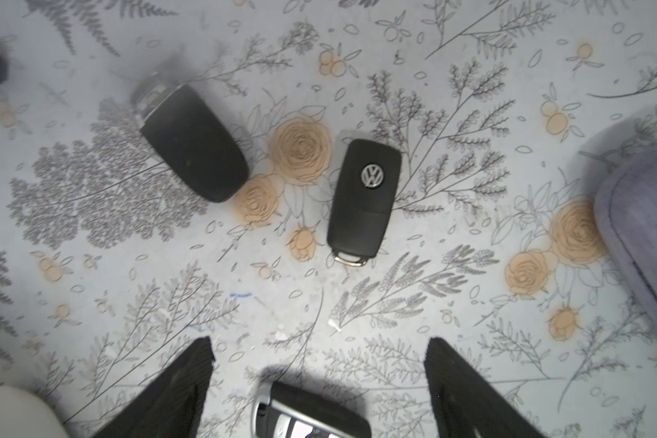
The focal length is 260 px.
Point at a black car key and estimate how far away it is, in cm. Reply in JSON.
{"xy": [370, 171], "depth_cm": 15.0}
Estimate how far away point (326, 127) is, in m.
0.166
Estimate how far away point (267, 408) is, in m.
0.165
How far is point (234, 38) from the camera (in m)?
0.163
